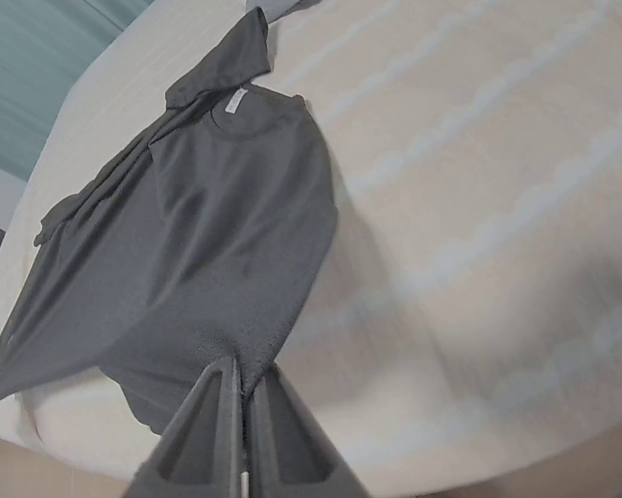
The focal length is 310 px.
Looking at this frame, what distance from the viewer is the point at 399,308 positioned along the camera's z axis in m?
0.179

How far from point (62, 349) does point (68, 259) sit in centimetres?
12.8

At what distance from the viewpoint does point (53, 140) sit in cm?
80.0

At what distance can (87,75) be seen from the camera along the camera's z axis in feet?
3.152

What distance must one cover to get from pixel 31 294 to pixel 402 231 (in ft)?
1.678

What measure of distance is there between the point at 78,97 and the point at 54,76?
81.8 centimetres

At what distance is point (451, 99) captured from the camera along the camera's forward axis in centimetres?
20.1

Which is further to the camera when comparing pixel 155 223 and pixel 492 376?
pixel 155 223

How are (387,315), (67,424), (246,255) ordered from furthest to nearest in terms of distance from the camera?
(67,424)
(246,255)
(387,315)

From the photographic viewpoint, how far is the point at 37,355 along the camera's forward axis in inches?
11.42

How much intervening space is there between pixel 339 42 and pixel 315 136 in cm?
12.3

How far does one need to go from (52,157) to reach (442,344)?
1030 millimetres

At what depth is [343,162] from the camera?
0.227m

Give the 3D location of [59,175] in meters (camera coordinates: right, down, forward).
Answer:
(-0.593, -0.161, 0.572)

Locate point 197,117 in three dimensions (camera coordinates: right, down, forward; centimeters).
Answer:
(-12.9, -15.3, 32.7)

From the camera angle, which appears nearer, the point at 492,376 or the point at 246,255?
the point at 492,376

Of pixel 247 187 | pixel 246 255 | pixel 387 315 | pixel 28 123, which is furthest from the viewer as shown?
pixel 28 123

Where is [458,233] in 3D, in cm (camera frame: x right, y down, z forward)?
(8.5, -0.7, 17.7)

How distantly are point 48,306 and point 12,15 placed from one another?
5.756 feet

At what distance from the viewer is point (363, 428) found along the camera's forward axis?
167 millimetres

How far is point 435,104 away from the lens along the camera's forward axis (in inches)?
8.11

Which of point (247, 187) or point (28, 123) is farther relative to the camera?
point (28, 123)

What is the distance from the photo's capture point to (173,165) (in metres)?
0.304
